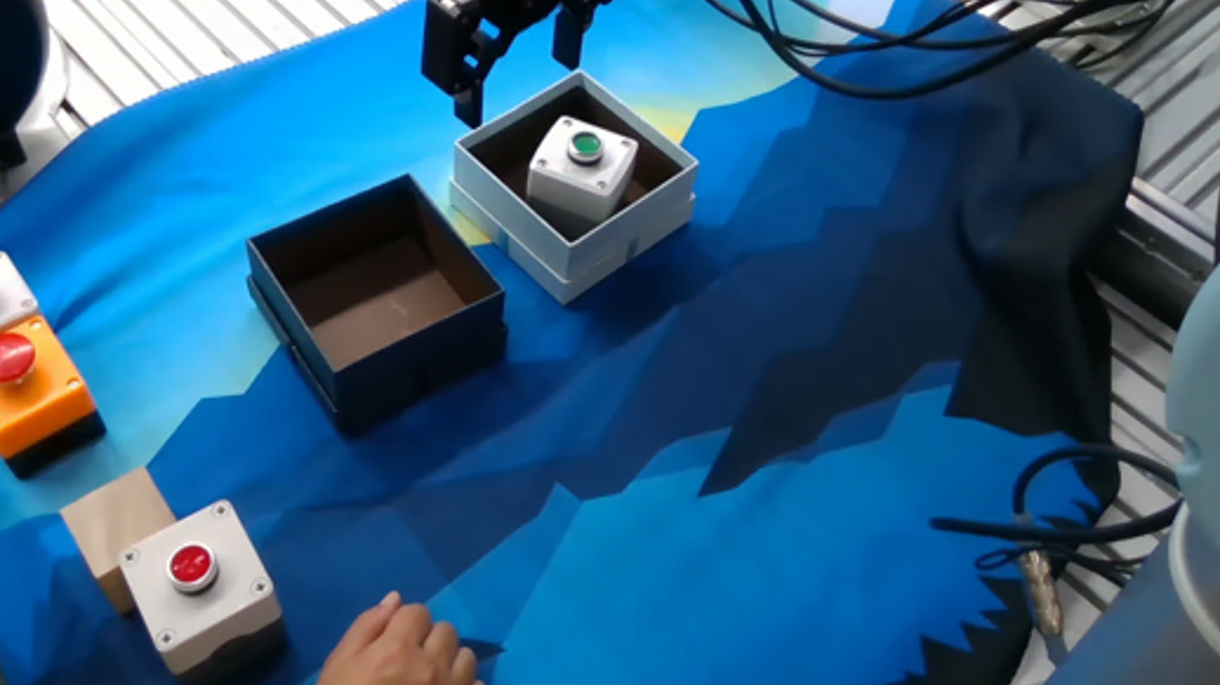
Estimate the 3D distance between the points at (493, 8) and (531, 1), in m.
0.02
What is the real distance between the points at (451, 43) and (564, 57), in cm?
13.7
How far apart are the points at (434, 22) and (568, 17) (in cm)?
12.3
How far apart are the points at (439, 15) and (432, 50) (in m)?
0.03
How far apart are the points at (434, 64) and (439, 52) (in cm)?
0.9
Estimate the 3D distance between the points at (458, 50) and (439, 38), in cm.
1.3
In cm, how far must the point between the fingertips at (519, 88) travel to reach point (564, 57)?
4.3
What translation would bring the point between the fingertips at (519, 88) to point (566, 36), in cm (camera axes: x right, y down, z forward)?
3.2, -3.6, 0.2
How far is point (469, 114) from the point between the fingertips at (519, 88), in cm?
5.1
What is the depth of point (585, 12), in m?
0.72
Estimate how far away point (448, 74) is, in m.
0.66
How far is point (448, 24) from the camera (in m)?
0.64
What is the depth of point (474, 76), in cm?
68.2
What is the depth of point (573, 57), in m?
0.75
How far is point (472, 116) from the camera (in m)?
0.71
